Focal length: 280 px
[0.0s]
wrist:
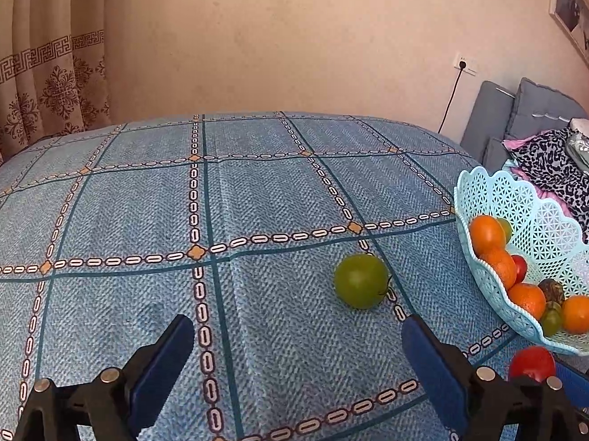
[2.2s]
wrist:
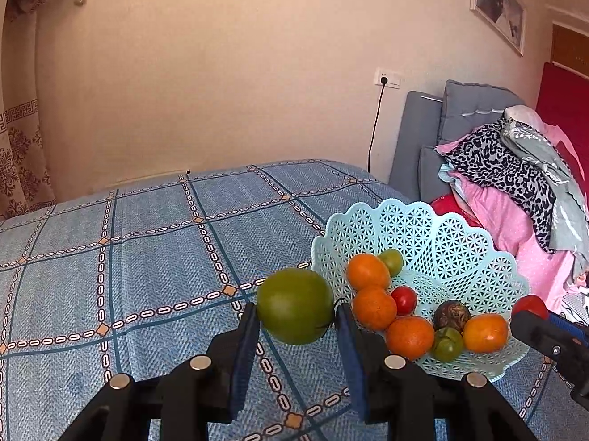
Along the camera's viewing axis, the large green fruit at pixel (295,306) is 4 inches out.
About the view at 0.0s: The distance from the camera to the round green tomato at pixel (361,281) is 6 inches.
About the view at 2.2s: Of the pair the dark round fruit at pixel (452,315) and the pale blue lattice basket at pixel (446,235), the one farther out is the pale blue lattice basket.
